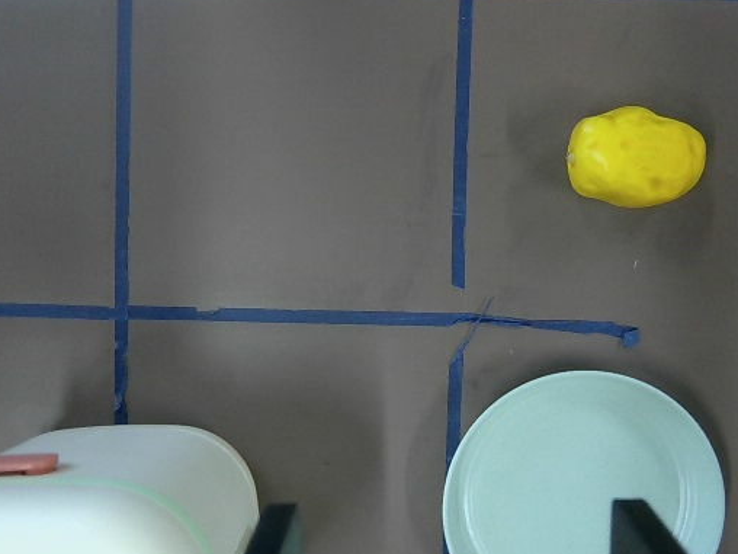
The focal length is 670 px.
<question>The surface at (241, 492): less than 0.72 meters from camera? Reply YES or NO.</question>
<answer>YES</answer>
<question>camera to the surface at (6, 512) distance pls
[metres]</question>
<answer>In camera coordinates, the surface at (6, 512) has a depth of 0.331 meters.</answer>
<question>Which is nearer to us in this shot, the surface at (626, 307) or the surface at (64, 467)?</question>
<answer>Of the surface at (626, 307) and the surface at (64, 467), the one in front from the camera's view is the surface at (64, 467).</answer>
